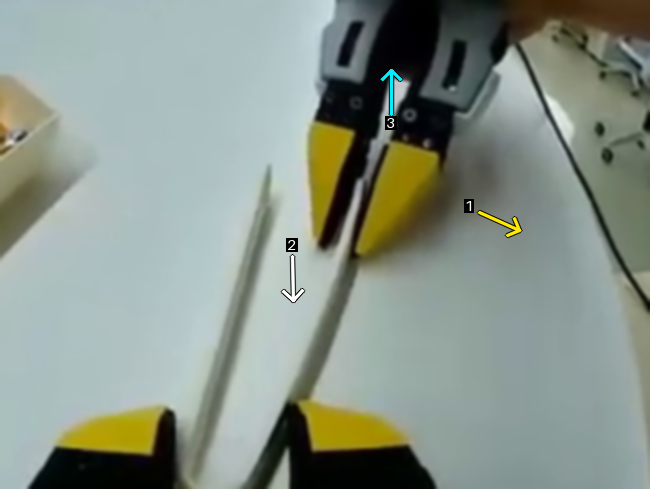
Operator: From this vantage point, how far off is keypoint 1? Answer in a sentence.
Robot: The distance between the camera and keypoint 1 comes out to 20.8 cm.
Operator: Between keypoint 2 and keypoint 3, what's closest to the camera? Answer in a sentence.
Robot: In the comparison between keypoint 2 and keypoint 3, the closer to the camera is keypoint 2.
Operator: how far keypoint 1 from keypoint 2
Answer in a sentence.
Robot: In the real scene, keypoint 1 and keypoint 2 are separated by 12.0 cm, point to point.
